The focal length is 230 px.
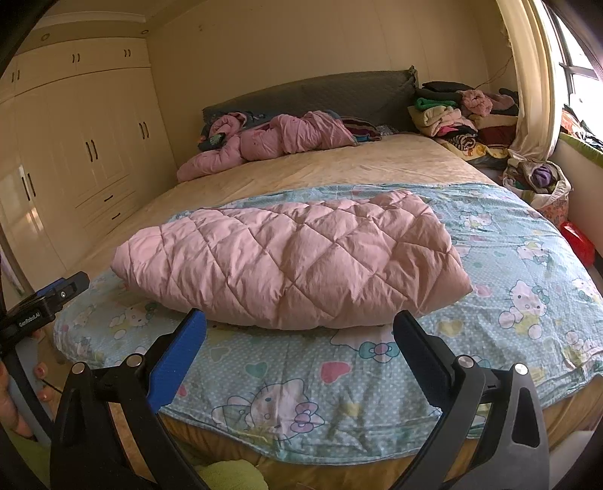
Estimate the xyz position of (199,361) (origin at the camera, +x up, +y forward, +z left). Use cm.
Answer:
(-16.4, 28.1, 14.5)

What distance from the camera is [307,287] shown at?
0.872 ft

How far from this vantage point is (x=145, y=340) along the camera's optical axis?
0.321m

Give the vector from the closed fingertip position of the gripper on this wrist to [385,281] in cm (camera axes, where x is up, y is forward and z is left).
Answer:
(-0.2, 12.1, -9.6)

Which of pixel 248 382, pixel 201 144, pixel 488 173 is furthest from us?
pixel 201 144

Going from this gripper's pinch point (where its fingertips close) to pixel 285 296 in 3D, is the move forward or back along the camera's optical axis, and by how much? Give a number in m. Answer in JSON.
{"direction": "forward", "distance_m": 0.143}

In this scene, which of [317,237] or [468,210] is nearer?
[317,237]

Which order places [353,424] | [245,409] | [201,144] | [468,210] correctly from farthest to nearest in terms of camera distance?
[201,144] → [468,210] → [245,409] → [353,424]

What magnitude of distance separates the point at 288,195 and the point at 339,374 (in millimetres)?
608

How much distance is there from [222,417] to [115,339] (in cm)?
30.4

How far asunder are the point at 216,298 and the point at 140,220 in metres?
1.082

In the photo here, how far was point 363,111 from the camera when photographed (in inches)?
68.09

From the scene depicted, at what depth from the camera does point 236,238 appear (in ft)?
1.117

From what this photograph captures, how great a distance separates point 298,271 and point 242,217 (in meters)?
0.181

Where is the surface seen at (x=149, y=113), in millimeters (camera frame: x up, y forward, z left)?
(1664, 2045, 1870)

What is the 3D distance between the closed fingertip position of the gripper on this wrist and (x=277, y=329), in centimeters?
20.3

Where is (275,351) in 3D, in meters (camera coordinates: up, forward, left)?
(-0.137, 0.283, 0.033)

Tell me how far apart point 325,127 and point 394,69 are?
1.278m

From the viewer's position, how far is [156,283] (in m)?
0.307

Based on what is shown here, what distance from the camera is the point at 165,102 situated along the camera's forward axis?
214.8cm

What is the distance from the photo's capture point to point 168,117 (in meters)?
2.262

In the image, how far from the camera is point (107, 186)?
5.447 feet

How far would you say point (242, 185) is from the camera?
3.518 feet

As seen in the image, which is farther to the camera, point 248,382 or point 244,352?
point 244,352

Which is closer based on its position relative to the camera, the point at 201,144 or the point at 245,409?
the point at 245,409

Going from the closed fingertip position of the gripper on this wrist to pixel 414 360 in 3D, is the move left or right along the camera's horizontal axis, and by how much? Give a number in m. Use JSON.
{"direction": "right", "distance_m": 0.048}

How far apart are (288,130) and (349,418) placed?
1525mm
